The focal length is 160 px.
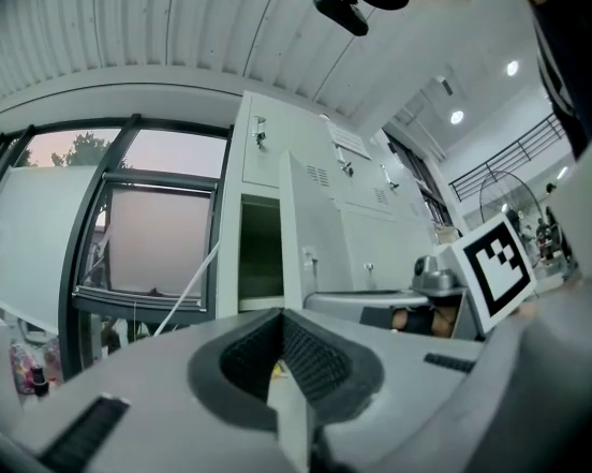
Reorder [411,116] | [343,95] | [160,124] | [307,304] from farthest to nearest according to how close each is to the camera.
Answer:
[411,116]
[343,95]
[160,124]
[307,304]

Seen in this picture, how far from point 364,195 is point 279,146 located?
311mm

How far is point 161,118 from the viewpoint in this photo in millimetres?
968

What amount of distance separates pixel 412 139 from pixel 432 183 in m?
1.51

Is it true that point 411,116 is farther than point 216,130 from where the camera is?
Yes

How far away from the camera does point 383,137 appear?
234.5cm

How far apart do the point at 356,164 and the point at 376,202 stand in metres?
0.16

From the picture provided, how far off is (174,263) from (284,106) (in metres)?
1.08

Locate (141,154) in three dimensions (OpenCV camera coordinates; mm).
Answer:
(-1240, -651, 882)

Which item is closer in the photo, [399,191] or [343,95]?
[399,191]

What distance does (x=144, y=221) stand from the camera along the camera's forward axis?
0.82 m

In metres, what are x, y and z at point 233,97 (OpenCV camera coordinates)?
(-0.505, -1.162, 1.020)

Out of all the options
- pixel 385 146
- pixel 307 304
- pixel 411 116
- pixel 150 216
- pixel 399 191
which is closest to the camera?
pixel 307 304

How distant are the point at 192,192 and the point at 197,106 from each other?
790 millimetres

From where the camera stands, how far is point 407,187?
755 millimetres

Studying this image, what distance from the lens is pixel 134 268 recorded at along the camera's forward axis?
755mm

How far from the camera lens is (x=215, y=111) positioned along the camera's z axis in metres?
1.07

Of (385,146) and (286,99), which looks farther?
(385,146)

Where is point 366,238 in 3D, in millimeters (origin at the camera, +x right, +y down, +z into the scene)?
(197, 7, 440)

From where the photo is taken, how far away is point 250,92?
45.8cm

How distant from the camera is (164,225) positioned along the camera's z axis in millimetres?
884

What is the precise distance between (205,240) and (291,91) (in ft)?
5.21

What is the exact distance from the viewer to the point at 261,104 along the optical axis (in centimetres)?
45.3
